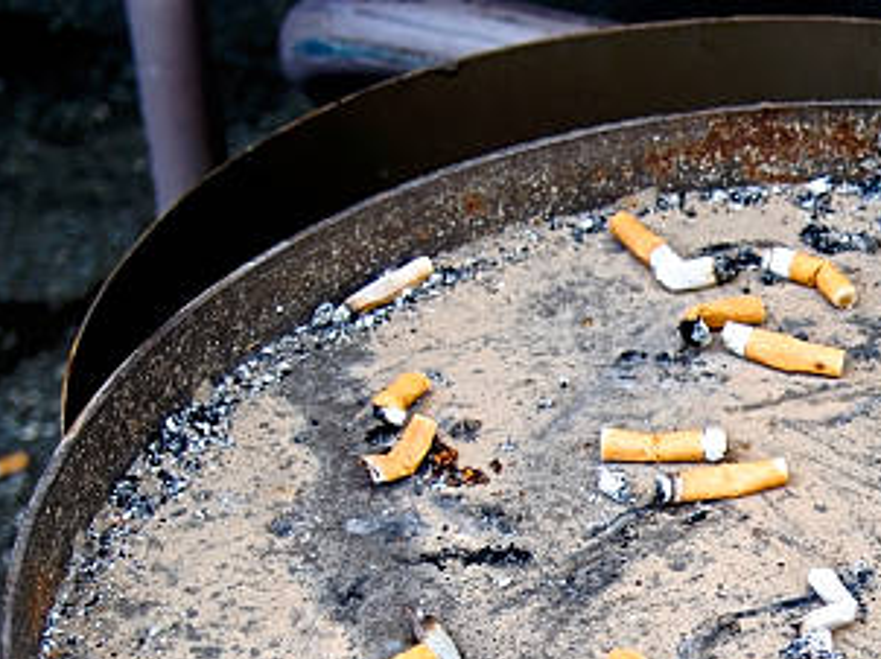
What's the biggest dimension of the yellow cigarette filter at pixel x=722, y=482?
(A) 0.016 m
(B) 0.004 m
(C) 0.008 m
(D) 0.034 m
D
How wide is the yellow cigarette filter at pixel x=722, y=482 where the fingers would close on it (m)?
0.008 m
